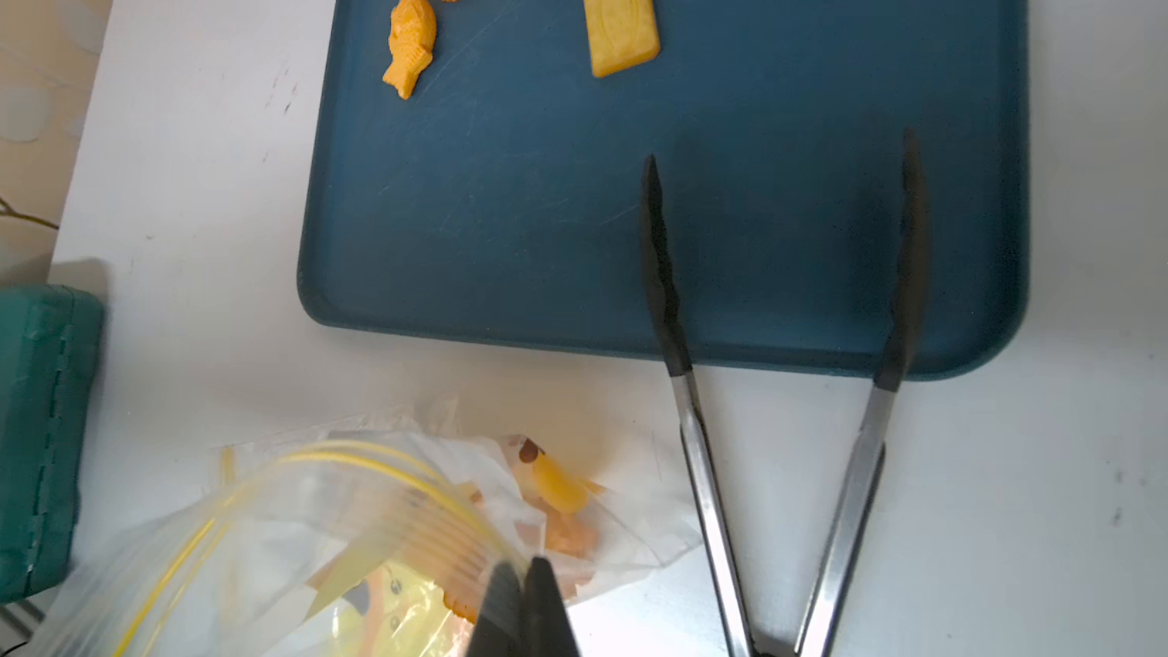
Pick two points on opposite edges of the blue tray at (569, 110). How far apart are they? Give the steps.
Real size ≈ 38.1 cm
Edges: (320, 110), (1025, 110)
Size in pixels = 1025 − 320 = 705 px
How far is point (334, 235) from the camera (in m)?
0.356
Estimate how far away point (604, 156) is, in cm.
27.5
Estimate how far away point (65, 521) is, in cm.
44.6
